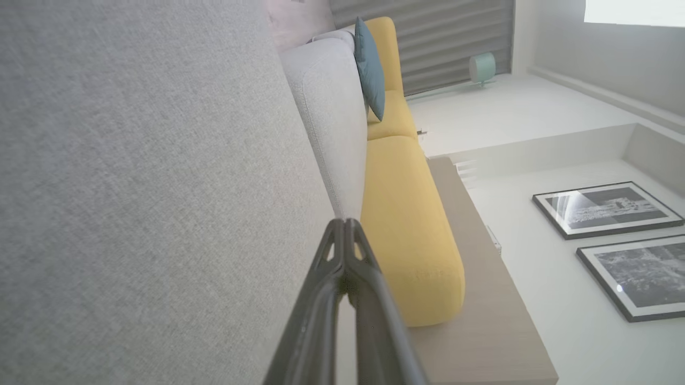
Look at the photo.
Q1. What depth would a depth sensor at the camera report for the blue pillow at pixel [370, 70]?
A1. approx. 1.56 m

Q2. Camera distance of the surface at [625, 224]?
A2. approx. 1.33 m

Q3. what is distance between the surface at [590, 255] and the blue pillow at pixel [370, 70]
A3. approx. 1.53 m

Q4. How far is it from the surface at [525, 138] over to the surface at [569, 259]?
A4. approx. 1.00 m

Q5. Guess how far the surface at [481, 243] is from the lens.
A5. approx. 1.21 m

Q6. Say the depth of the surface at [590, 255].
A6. approx. 1.24 m

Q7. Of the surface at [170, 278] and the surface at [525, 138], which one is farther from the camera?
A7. the surface at [525, 138]

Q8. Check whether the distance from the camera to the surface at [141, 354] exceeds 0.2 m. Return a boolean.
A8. false

